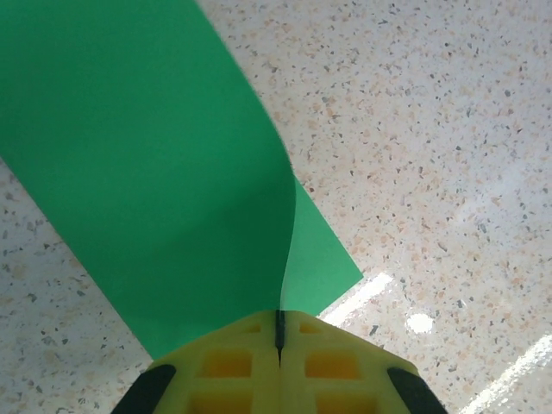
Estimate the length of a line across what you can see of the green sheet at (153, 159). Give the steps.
Actual size ≈ 10.1 cm
Edge pixels: (51, 222), (255, 97)
Size in pixels = √((255 − 51)² + (222 − 97)²) = 239 px
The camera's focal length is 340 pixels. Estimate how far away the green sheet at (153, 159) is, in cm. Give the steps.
Distance = focal length × actual size / size in pixels = 340 × 10.1 / 239 = 14.4 cm
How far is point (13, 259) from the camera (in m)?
0.130
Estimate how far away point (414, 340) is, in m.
0.162
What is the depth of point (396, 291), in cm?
16.2
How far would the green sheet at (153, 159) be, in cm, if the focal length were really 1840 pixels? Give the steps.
Distance = focal length × actual size / size in pixels = 1840 × 10.1 / 239 = 77.8 cm
